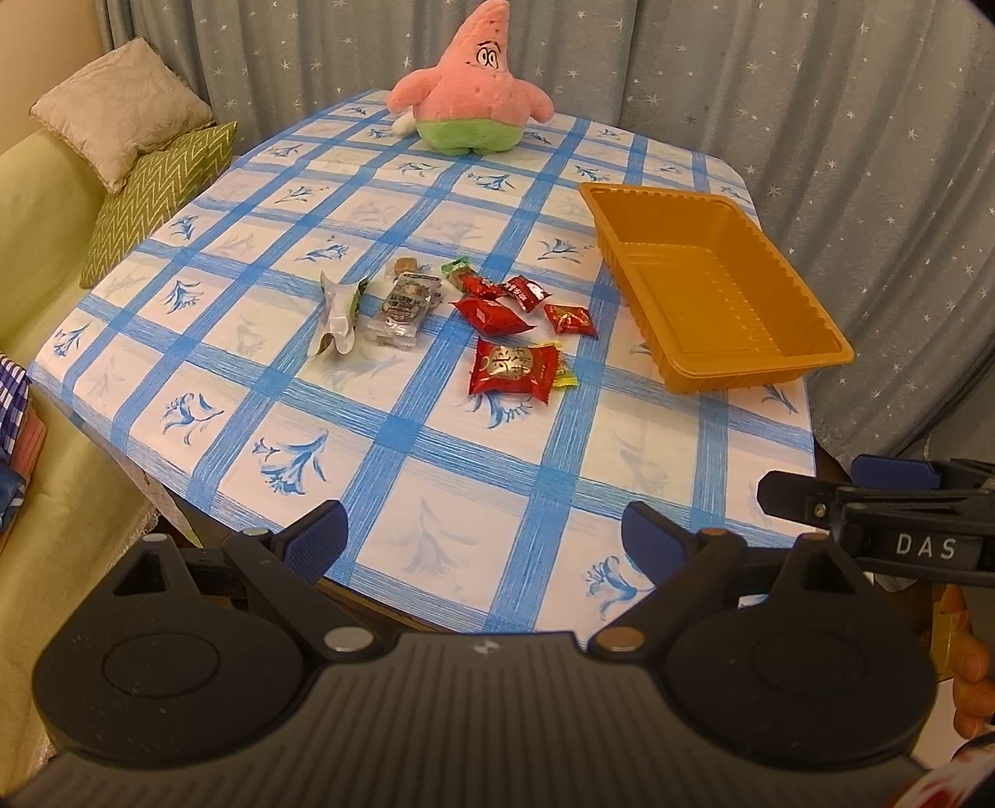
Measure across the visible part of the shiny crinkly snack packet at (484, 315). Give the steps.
Real span ≈ 6.0 cm
Edges: (457, 301), (518, 333)
Span in the image = √((518 - 457)² + (333 - 301)²) = 69 px
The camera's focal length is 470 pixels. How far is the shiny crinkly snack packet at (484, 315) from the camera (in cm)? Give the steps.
Depth = focal length · real span / span in the image = 470 · 6.0 / 69 = 40.9 cm
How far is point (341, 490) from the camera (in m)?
0.303
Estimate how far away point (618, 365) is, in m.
0.392
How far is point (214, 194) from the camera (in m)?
0.545
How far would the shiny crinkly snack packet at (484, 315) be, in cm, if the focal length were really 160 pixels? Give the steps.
Depth = focal length · real span / span in the image = 160 · 6.0 / 69 = 13.9 cm
